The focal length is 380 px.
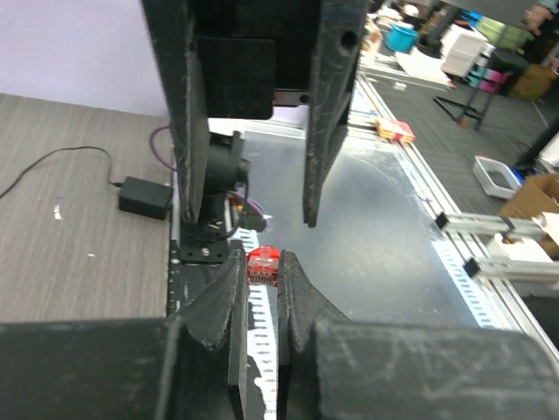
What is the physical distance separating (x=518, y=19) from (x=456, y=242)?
58.7cm

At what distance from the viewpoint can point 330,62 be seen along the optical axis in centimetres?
15.7

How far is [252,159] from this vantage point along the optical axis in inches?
28.68

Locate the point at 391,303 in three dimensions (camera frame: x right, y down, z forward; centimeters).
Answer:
(16.8, 14.0, 57.1)

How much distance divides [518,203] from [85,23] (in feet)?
8.03

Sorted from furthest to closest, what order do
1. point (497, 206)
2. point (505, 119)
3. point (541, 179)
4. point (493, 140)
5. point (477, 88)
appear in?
point (505, 119)
point (477, 88)
point (493, 140)
point (497, 206)
point (541, 179)

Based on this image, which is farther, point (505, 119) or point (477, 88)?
point (505, 119)

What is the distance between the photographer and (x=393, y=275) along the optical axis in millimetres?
616

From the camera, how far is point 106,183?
573mm

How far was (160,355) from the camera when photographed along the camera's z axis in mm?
38

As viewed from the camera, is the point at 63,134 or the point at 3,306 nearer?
the point at 3,306

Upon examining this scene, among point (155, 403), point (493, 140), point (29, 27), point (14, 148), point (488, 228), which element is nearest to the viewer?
point (155, 403)

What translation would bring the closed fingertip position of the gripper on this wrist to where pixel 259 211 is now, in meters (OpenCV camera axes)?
(-0.025, -0.017, 0.469)

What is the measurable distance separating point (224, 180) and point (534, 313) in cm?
61.3

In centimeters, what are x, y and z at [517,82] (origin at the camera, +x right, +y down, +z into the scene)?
(273.9, -146.5, 441.7)

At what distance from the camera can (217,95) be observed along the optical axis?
203 mm

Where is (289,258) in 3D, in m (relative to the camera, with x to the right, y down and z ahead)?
(0.003, 0.017, 0.130)

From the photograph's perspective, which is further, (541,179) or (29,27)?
(541,179)

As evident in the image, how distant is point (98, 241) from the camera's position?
1.624 ft

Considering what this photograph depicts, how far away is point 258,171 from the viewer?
70.7cm

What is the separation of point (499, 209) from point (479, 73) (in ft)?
6.39

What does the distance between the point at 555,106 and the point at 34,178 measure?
18.061 ft

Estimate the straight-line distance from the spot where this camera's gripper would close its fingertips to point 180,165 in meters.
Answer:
0.06

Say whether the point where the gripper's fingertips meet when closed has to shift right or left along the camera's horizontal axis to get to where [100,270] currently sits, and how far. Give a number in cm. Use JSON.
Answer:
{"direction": "left", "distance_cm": 21.8}

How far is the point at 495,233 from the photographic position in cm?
77.0

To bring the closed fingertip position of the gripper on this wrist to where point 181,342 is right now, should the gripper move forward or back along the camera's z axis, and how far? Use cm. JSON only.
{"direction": "back", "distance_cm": 10.9}

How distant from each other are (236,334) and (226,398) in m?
0.02
